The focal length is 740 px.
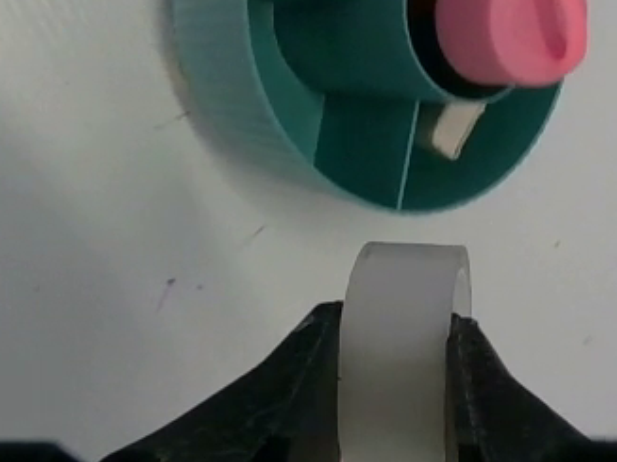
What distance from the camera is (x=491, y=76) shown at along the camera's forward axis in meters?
0.23

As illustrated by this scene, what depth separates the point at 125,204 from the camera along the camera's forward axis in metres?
0.33

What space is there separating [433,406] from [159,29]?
0.23 metres

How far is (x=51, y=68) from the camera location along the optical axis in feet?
0.99

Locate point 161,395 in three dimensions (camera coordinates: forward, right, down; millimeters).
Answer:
(347, -65, 74)

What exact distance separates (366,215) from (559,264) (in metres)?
0.15

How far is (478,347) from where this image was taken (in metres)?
0.12

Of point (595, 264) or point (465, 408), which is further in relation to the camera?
point (595, 264)

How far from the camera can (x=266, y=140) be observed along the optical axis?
0.861 ft

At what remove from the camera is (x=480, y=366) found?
0.11m

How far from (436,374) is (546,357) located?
0.36m

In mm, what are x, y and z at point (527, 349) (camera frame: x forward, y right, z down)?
(459, 140, 76)

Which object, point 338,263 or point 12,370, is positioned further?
point 338,263

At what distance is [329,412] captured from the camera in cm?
12.4

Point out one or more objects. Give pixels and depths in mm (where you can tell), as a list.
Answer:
- round teal organiser (208,33): 262 mm
- pink stubby stick (516,14): 213 mm
- clear-white tape ring (399,410)

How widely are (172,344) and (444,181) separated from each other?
14.3cm

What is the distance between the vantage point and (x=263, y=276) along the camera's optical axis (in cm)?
36.0

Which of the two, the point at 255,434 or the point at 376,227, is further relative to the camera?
the point at 376,227
